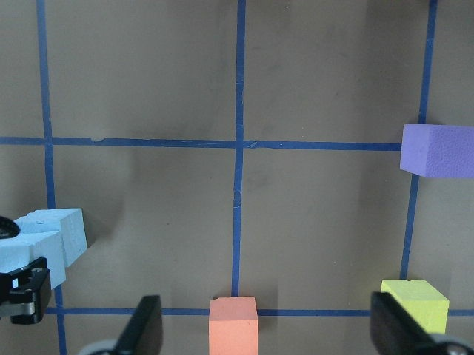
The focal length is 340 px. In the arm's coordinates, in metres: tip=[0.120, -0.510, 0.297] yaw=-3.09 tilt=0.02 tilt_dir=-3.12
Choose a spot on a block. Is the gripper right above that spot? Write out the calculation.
Block: pixel (232, 314)
Spot straight below the gripper: (242, 195)
Gap right in the image ~ -0.019 m
Gap up in the image ~ -0.148 m
Image right, in the arm's axes = (cos(yaw), sin(yaw)) = (cos(-3.09), sin(-3.09)) = (-0.999, -0.052)
Image up, in the arm's axes = (-sin(yaw), cos(yaw)) = (0.052, -0.999)
Move = gap right * image right + gap up * image up = -0.019 * (-0.999, -0.052) + (-0.148) * (0.052, -0.999) = (0.011, 0.149) m
Goal = tip + move = (0.120, -0.510) + (0.011, 0.149) = (0.131, -0.361) m
Distance to move = sqrt(0.011**2 + 0.149**2) = 0.149 m
Lined up (within 0.02 m)? 0.149 >= 0.02, so no
